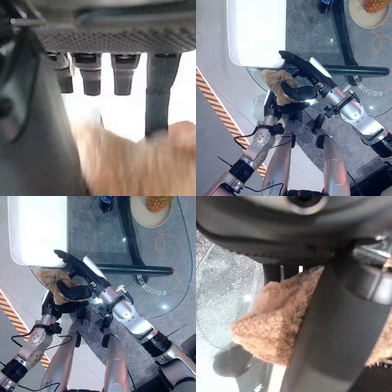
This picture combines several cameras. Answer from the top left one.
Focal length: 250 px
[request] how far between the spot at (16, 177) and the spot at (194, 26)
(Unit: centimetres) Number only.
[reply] 6.1
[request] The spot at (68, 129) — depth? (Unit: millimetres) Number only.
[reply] 78
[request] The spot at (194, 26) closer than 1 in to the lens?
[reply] No.
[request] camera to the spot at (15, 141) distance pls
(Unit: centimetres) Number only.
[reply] 6.2
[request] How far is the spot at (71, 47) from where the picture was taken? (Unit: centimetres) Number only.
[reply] 8.3
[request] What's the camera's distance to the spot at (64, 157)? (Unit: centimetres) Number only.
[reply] 7.6
